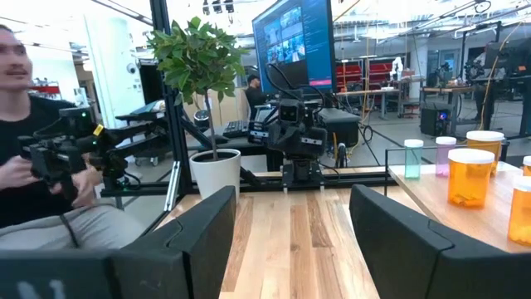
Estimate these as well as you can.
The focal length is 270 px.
[INFO] delta to the orange bottle located at (515, 237) (gripper frame): Right by 22.7 cm / down by 11.2 cm / forward by 11.7 cm.
[INFO] sideways alignment to the small pink bottle located at (445, 142): Right by 26.6 cm.
[INFO] forward end effector travel left to the small pink bottle located at (445, 142): 30.3 cm.
